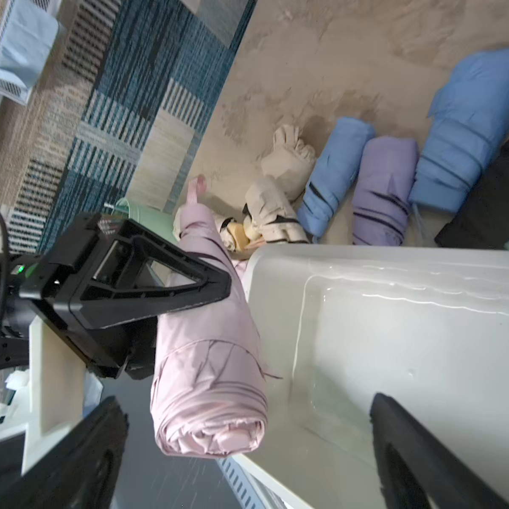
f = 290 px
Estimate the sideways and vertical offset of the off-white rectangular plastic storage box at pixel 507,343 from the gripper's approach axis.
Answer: Right 25.2 cm, then down 11.0 cm.
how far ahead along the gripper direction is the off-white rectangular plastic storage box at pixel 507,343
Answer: 15.1 cm.
